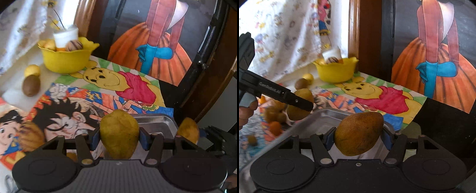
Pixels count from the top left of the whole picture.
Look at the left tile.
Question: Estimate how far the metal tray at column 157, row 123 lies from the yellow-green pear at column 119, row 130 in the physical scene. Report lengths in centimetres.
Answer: About 19.8 cm apart.

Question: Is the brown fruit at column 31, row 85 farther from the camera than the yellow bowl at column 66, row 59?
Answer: No.

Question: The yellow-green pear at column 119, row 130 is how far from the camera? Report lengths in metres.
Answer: It's roughly 0.114 m from the lens.

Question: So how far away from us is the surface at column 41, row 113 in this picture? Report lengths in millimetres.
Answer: Around 203 mm.

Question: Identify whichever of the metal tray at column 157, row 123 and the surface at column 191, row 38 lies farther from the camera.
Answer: It's the surface at column 191, row 38.

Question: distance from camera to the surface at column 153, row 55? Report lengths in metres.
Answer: Its depth is about 0.666 m.

